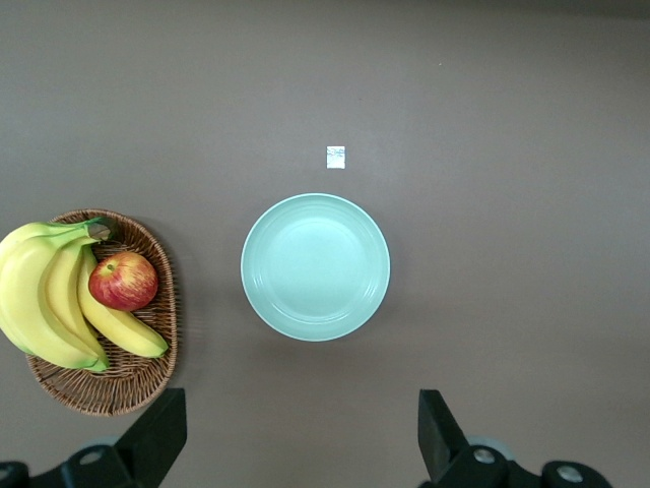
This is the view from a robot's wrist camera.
Query: How far off is the wicker basket located at (124, 382) from whoever took this picture?
Result: 0.552 m
Query: the depth at the small white tag located at (335, 157)?
Result: 0.536 m
Query: How far is it from the wicker basket located at (124, 382) over to the surface at (84, 179)?
Result: 0.290 m
